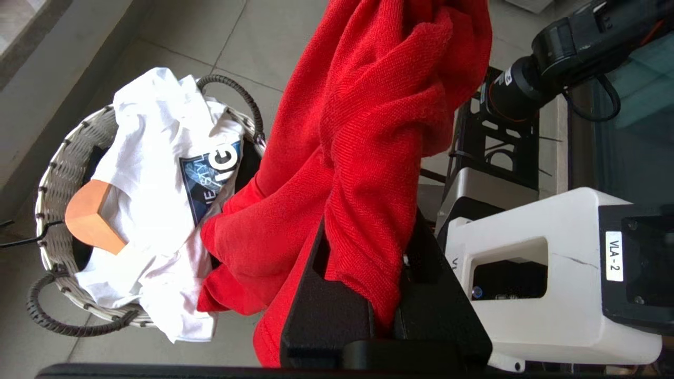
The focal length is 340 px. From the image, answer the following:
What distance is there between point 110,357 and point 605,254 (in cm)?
90.4

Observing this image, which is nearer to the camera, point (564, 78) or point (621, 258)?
point (621, 258)

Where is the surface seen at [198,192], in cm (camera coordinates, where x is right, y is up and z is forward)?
(-22.1, 0.0, 54.3)

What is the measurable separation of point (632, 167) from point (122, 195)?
1437mm

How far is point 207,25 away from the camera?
3.461ft

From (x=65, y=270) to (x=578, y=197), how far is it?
2.145 feet

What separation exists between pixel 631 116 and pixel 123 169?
1.562 meters

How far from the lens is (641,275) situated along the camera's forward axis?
0.252 m

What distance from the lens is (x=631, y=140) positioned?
1156mm

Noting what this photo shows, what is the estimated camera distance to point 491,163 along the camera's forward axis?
56.3cm

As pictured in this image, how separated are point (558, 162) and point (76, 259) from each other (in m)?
1.426

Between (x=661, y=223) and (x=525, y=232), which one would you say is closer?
(x=661, y=223)

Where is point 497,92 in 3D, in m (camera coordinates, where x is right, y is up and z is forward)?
(0.269, 0.169, 0.570)

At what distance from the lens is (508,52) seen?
137.0 centimetres

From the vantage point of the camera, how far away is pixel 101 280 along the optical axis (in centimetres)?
49.2

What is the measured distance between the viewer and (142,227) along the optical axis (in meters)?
0.525

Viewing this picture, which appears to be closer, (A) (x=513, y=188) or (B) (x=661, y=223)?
(B) (x=661, y=223)

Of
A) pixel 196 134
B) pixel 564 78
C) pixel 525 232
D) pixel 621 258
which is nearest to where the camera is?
pixel 621 258

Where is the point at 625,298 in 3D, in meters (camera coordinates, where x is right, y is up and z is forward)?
(0.213, -0.078, 0.249)

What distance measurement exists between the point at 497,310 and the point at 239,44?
40.59 inches

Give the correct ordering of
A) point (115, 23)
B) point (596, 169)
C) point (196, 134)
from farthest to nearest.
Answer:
point (596, 169), point (115, 23), point (196, 134)

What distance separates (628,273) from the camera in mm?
254

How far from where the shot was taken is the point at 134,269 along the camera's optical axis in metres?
0.495
